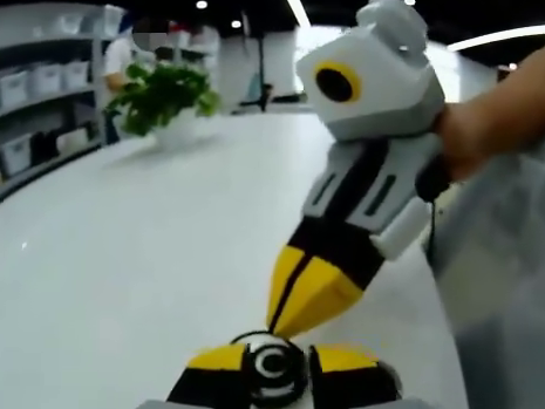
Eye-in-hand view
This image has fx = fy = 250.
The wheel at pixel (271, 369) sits 11.8 centimetres from the camera.
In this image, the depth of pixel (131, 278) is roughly 21.3 centimetres.
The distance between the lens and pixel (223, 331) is 16.4 centimetres.
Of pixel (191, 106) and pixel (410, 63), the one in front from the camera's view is pixel (410, 63).
